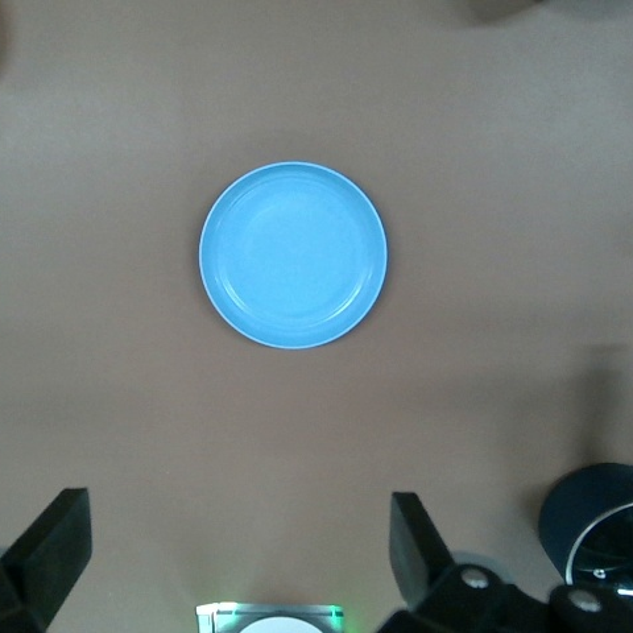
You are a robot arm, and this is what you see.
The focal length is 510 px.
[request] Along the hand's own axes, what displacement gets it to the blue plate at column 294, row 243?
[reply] right 0.032 meters, up 0.095 meters, forward 0.406 meters
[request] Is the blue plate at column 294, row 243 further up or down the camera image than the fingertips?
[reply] up
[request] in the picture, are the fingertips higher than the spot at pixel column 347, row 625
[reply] yes
